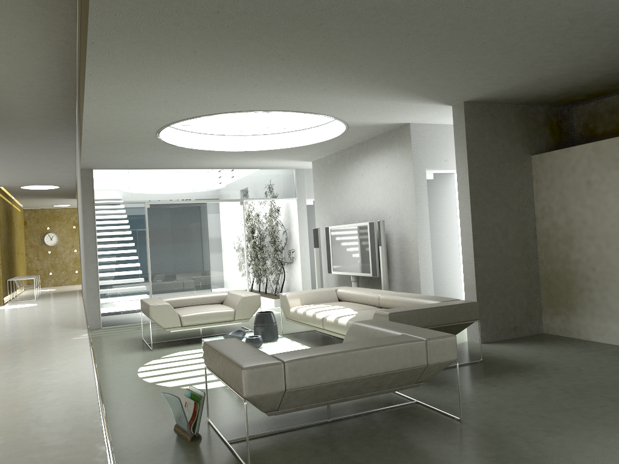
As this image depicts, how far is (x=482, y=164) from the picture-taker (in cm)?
605

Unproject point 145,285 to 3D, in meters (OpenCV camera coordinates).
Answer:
(-2.87, 0.93, 9.36)

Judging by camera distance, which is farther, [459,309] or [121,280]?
[121,280]

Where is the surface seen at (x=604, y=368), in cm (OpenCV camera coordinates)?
(254, 118, 460)

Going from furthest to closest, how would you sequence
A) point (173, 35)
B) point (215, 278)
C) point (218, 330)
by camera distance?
point (215, 278) → point (218, 330) → point (173, 35)

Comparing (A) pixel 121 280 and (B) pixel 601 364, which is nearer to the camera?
(B) pixel 601 364

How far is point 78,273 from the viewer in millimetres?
22777

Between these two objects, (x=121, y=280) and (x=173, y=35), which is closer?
(x=173, y=35)

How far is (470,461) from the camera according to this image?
2920mm

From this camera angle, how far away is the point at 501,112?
6.20 m

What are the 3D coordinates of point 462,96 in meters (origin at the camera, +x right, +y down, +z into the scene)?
(1.65, -1.45, 5.77)

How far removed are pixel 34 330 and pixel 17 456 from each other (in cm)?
660

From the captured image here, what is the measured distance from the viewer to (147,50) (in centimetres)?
388

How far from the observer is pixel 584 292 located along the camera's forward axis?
578 centimetres

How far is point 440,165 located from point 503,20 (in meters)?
3.44

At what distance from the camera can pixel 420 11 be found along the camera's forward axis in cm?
349

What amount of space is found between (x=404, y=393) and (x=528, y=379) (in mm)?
1068

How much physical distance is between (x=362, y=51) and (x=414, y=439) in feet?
9.29

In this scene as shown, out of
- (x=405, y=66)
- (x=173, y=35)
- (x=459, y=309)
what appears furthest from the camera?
(x=459, y=309)

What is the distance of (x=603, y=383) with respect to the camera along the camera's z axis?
4.19 meters

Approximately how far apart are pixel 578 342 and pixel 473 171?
2.14m

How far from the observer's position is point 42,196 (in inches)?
704

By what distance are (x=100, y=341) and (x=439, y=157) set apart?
5.41m
